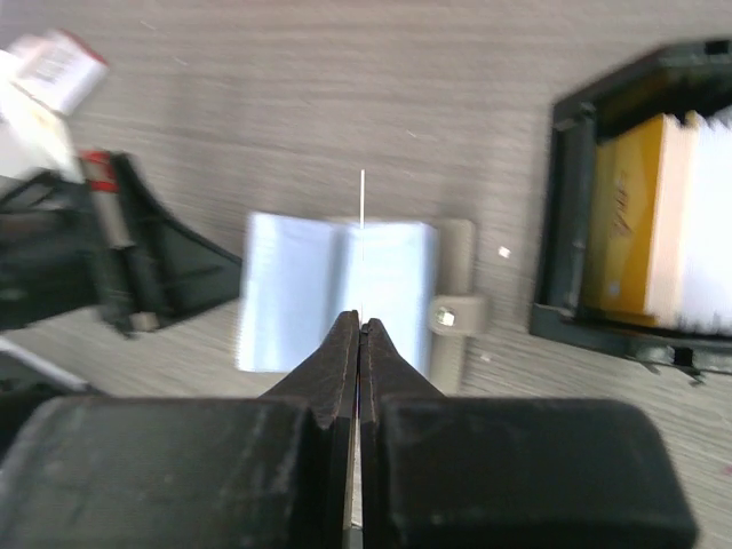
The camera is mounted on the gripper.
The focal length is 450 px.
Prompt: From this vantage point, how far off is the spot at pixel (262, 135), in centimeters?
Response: Its depth is about 32.9 centimeters.

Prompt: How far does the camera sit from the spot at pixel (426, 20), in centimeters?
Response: I'd estimate 28.5 centimeters.

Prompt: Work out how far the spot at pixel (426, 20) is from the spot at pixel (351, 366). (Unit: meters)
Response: 0.264 meters or so.

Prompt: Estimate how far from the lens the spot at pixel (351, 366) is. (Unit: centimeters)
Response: I'd estimate 10.0 centimeters.

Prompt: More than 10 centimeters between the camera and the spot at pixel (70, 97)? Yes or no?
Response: Yes

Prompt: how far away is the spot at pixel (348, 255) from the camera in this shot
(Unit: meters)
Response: The spot at pixel (348, 255) sits about 0.283 meters away.

